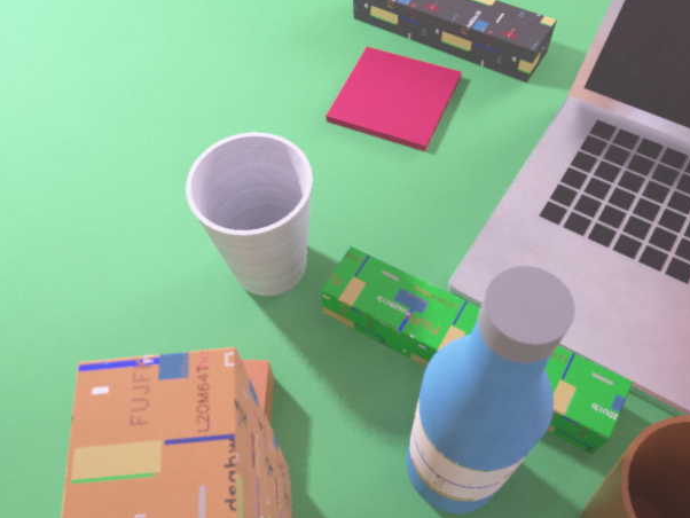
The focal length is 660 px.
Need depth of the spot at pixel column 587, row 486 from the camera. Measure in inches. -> 16.6 in
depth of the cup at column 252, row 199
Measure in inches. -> 19.2 in
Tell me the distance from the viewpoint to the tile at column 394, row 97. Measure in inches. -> 23.0 in
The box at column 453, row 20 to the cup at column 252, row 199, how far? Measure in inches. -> 10.0 in
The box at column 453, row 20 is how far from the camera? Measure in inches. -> 23.2 in
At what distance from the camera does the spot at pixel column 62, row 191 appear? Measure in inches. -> 21.7 in
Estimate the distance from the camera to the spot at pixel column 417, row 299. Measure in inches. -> 17.7 in
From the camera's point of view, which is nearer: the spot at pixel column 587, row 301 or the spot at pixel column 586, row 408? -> The spot at pixel column 586, row 408
